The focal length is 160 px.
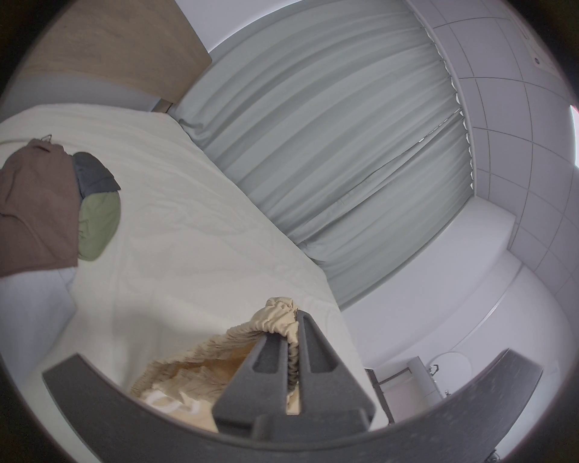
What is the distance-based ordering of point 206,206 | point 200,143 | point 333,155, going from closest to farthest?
1. point 206,206
2. point 200,143
3. point 333,155

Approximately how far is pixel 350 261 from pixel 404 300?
909mm

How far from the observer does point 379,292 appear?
5.886 feet

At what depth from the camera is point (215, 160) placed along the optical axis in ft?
3.348

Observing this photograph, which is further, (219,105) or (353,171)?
(353,171)

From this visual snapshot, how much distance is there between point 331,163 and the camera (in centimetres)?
113.0

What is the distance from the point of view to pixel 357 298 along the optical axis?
6.279 ft

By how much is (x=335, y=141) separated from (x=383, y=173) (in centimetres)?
50.2

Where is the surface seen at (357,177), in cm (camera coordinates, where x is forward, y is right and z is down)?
(122.3, 57.8, -46.0)

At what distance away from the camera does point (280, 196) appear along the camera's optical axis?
122.4 centimetres

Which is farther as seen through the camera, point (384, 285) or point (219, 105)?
point (384, 285)

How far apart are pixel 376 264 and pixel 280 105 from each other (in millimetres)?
1838

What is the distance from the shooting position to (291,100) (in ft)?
2.906

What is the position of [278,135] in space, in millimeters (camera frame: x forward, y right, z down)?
(991, -80, -674)

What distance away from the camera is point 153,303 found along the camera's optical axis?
22.3 centimetres

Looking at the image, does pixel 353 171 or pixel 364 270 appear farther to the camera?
pixel 364 270

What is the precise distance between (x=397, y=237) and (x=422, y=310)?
3.210ft

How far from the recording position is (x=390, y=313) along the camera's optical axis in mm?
1586

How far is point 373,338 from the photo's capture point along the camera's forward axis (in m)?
1.531

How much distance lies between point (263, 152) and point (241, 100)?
404mm

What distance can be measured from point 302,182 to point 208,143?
758mm

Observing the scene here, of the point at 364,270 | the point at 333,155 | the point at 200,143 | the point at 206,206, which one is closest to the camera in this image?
the point at 206,206

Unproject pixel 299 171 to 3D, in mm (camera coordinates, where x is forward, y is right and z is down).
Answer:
(1147, 78, -457)
